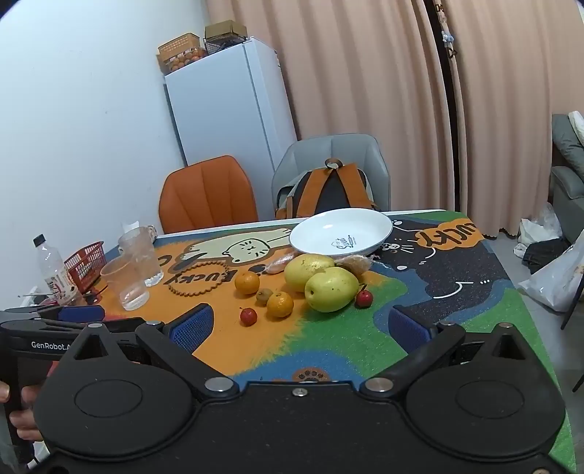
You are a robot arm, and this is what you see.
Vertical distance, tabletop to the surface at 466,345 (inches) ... 8
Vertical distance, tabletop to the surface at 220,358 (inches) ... 0
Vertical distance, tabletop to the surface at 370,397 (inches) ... 8
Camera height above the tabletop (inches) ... 11
